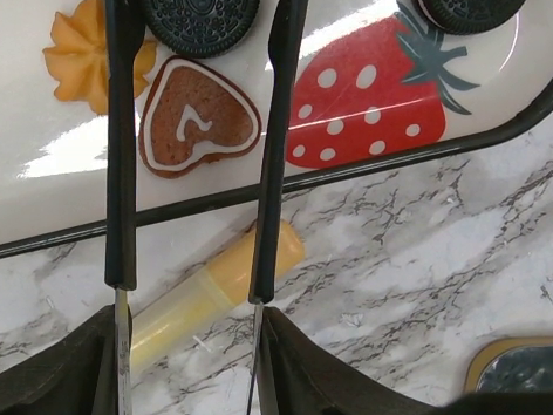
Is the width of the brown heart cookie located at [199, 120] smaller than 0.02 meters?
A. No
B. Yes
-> A
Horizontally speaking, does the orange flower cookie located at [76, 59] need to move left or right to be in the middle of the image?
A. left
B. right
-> B
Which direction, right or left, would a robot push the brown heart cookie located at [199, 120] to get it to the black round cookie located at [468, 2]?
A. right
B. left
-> A
